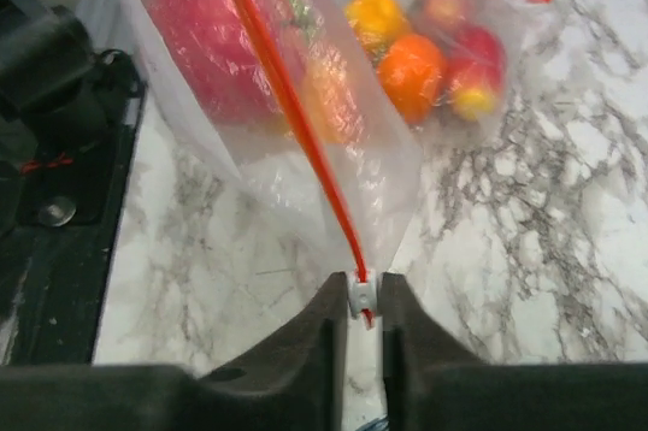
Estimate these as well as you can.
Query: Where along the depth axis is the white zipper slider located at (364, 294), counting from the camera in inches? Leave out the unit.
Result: 5.6
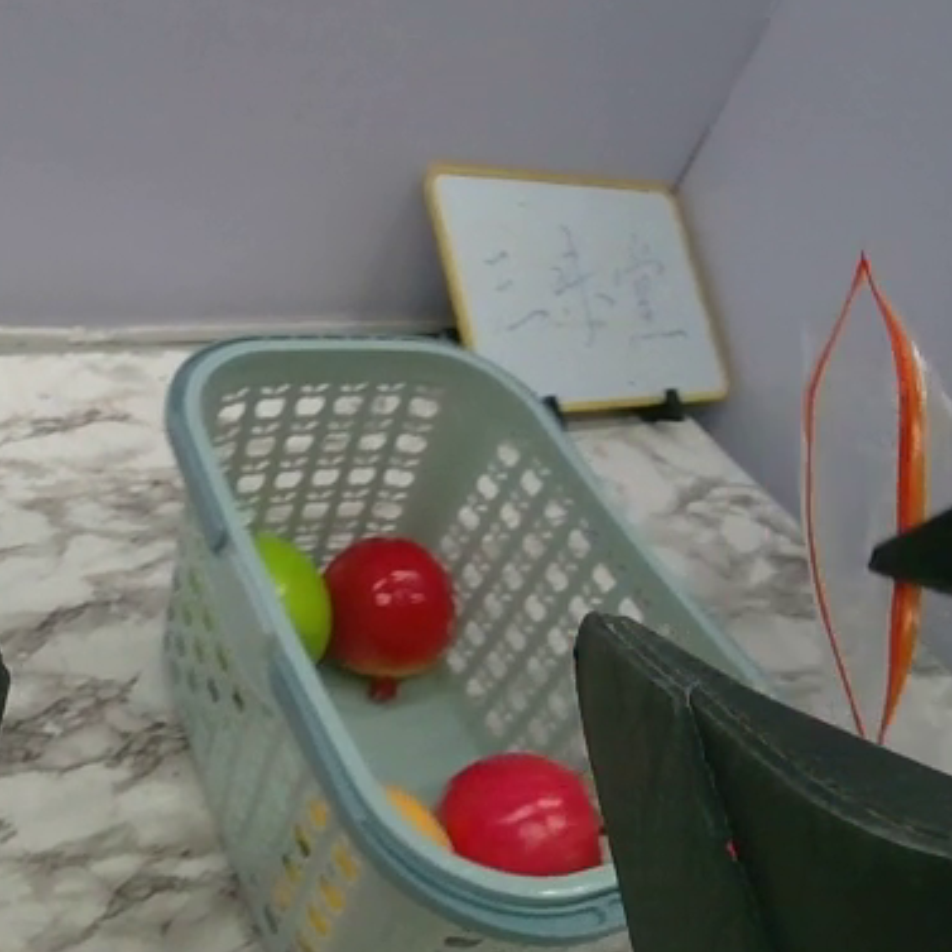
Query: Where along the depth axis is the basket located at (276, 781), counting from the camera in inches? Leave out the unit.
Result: 14.9
